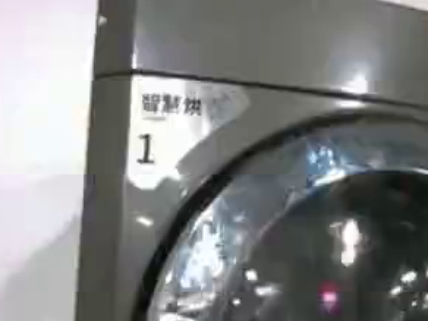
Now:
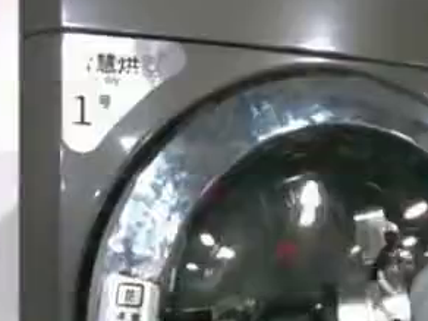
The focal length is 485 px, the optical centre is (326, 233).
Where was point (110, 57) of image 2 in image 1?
[176, 99]
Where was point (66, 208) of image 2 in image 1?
[126, 243]
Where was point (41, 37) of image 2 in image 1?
[113, 78]
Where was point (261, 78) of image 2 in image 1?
[319, 122]
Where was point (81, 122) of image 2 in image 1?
[145, 160]
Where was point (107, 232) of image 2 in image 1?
[165, 269]
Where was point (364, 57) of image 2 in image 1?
[417, 105]
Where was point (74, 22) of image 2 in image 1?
[144, 65]
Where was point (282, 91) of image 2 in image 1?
[338, 136]
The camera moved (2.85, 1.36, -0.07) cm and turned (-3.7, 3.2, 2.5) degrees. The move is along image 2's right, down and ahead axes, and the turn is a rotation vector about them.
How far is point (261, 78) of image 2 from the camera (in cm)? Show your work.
Match in image 1: (319, 122)
Lens distortion: small
Corrected for the turn = (319, 122) rotated by (3.7, -3.2, -2.5) degrees = (286, 89)
Disparity in x = 286 − 261 = 25 px
Pixels from centre = 286 − 326 = -40 px
Depth = (focal length × move right − pixels from centre × move ahead) ÷ disparity = (485 × 2.85 − (-40) × (-0.07)) ÷ 25 = (1382.25 − 2.8) ÷ 25 = 1379.45 ÷ 25 = 55.2 cm
